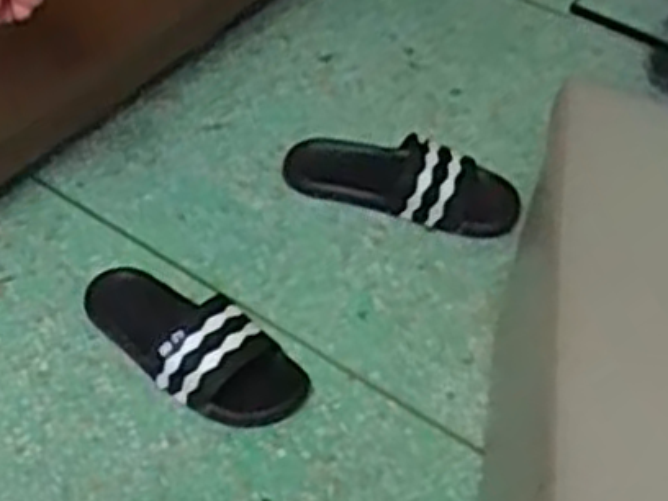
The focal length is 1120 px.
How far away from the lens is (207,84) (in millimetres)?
1379

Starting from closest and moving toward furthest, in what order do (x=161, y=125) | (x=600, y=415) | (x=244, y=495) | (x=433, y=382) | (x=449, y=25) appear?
1. (x=600, y=415)
2. (x=244, y=495)
3. (x=433, y=382)
4. (x=161, y=125)
5. (x=449, y=25)

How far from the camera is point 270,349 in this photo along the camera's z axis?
3.565 feet

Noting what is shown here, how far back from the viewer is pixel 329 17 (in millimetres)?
1481

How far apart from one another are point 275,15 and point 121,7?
384mm

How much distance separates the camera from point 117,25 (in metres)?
1.126

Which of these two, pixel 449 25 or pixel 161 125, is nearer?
pixel 161 125

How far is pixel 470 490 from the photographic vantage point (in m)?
1.038

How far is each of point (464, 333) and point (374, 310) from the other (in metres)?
0.094

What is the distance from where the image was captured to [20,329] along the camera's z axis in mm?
1121

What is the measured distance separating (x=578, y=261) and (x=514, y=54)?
0.774 metres

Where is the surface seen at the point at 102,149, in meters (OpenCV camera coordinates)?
(-0.268, -0.117, 1.292)

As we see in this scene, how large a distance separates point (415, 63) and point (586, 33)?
0.272 metres

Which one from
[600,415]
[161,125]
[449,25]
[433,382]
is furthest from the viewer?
[449,25]

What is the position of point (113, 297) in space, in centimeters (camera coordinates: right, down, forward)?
(-22.3, 4.7, 112.6)

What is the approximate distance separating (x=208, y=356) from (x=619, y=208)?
1.419 ft

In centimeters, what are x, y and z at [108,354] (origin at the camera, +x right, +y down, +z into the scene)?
(-22.3, 10.3, 109.6)

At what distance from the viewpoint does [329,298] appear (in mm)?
1182

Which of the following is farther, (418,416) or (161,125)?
(161,125)

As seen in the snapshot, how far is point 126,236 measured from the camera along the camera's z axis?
47.53 inches

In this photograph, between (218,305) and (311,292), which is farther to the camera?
(311,292)

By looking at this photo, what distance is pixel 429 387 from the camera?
3.656ft

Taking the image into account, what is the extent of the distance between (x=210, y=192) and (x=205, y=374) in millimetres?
272
